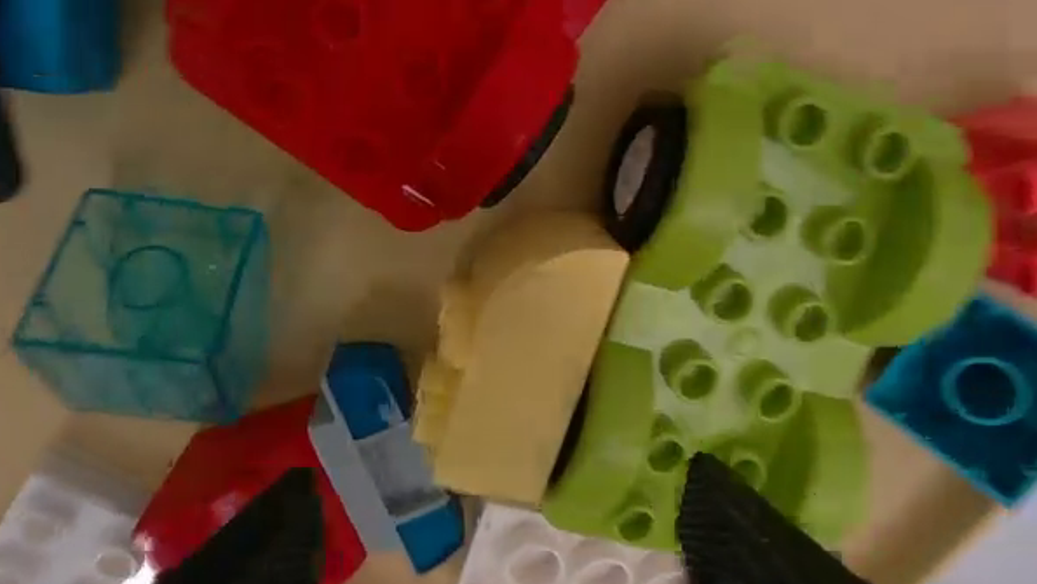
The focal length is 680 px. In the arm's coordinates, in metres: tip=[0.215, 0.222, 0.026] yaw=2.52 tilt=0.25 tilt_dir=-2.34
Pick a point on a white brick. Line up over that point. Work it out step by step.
White brick: at (569, 579)
Spot straight below the gripper: (492, 422)
Gap right in the picture ≈ 0.017 m
Gap up in the picture ≈ -0.046 m
Picture right, in the arm's axes = (cos(yaw), sin(yaw)) = (cos(2.52), sin(2.52)) = (-0.813, 0.582)
Picture up, in the arm's axes = (-sin(yaw), cos(yaw)) = (-0.582, -0.813)
Move = gap right × picture right + gap up × picture up = 0.017 × (-0.813, 0.582) + (-0.046) × (-0.582, -0.813) = (0.013, 0.047) m
Target = tip + move = (0.215, 0.222) + (0.013, 0.047) = (0.228, 0.269) m
Distance to move = √(0.013² + 0.047²) = 0.049 m
Lined up before the move (within 0.02 m)? 0.049 ≥ 0.02, so no
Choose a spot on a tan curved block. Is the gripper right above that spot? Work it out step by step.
Tan curved block: at (535, 359)
Spot straight below the gripper: (492, 422)
Gap right in the picture ≈ 0.007 m
Gap up in the picture ≈ 0.011 m
Picture right, in the arm's axes = (cos(yaw), sin(yaw)) = (cos(2.52), sin(2.52)) = (-0.813, 0.582)
Picture up, in the arm's axes = (-sin(yaw), cos(yaw)) = (-0.582, -0.813)
Move = gap right × picture right + gap up × picture up = 0.007 × (-0.813, 0.582) + 0.011 × (-0.582, -0.813) = (-0.012, -0.005) m
Target = tip + move = (0.215, 0.222) + (-0.012, -0.005) = (0.203, 0.217) m
Distance to move = √((-0.012)² + (-0.005)²) = 0.013 m
Lined up (within 0.02 m)? 0.013 < 0.02, so yes
